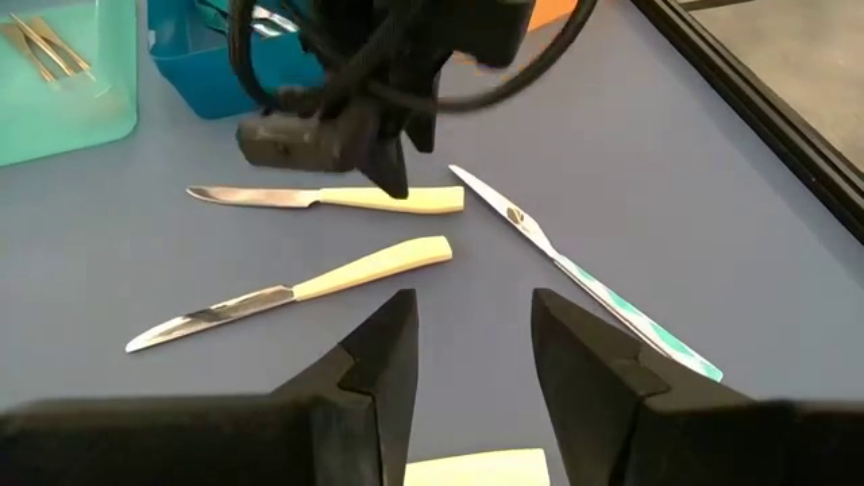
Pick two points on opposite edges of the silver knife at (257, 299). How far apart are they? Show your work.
Actual span ≈ 20.7 cm
Endpoints: (142, 333), (448, 244)
Span in the image = √((448 - 142)² + (333 - 244)²) = 319 px
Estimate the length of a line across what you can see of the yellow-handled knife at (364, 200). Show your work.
Actual span ≈ 20.0 cm
Endpoints: (204, 200), (463, 200)
Span in the image = 463 - 204 = 259 px
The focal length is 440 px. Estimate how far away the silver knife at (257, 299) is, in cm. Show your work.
Distance = focal length × actual span / span in the image = 440 × 20.7 / 319 = 28.6 cm
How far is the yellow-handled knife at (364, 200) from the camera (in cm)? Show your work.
Distance = focal length × actual span / span in the image = 440 × 20.0 / 259 = 34.0 cm
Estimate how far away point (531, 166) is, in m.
0.356
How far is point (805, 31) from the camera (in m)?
1.947
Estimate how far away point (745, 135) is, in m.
0.374
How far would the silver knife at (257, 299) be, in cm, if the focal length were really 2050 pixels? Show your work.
Distance = focal length × actual span / span in the image = 2050 × 20.7 / 319 = 133.0 cm
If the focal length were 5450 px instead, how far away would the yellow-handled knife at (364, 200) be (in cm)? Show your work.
Distance = focal length × actual span / span in the image = 5450 × 20.0 / 259 = 420.8 cm
